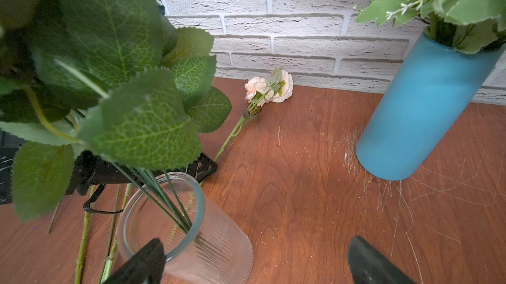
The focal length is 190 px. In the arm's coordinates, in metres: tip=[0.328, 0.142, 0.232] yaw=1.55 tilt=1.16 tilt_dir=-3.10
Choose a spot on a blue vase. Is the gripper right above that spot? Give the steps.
Blue vase: at (427, 108)
Spot straight below the gripper: (276, 283)
Error right in the picture ≈ 0.203 m
Error up in the picture ≈ 0.148 m
Picture right, in the arm's axes = (cos(yaw), sin(yaw)) = (cos(1.55), sin(1.55)) = (0.021, 1.000)
Picture up, in the arm's axes = (-sin(yaw), cos(yaw)) = (-1.000, 0.021)
Move = error right × picture right + error up × picture up = 0.203 × (0.021, 1.000) + 0.148 × (-1.000, 0.021) = (-0.144, 0.206) m
New position = tip + move = (0.328, 0.142) + (-0.144, 0.206) = (0.184, 0.348) m
Distance to move = √((-0.144)² + 0.206²) = 0.251 m
Lined up (within 0.02 m)? 0.251 ≥ 0.02, so no
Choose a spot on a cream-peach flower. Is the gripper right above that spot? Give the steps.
Cream-peach flower: at (268, 89)
Spot straight below the gripper: (276, 283)
Error right in the picture ≈ 0.011 m (measured in the arm's xy plane; from this camera angle, the point appears left of the landing spot)
Error up in the picture ≈ 0.375 m
Picture right, in the arm's axes = (cos(yaw), sin(yaw)) = (cos(1.55), sin(1.55)) = (0.021, 1.000)
Picture up, in the arm's axes = (-sin(yaw), cos(yaw)) = (-1.000, 0.021)
Move = error right × picture right + error up × picture up = 0.011 × (0.021, 1.000) + 0.375 × (-1.000, 0.021) = (-0.375, 0.019) m
New position = tip + move = (0.328, 0.142) + (-0.375, 0.019) = (-0.047, 0.161) m
Distance to move = √((-0.375)² + 0.019²) = 0.375 m
Lined up (within 0.02 m)? 0.375 ≥ 0.02, so no
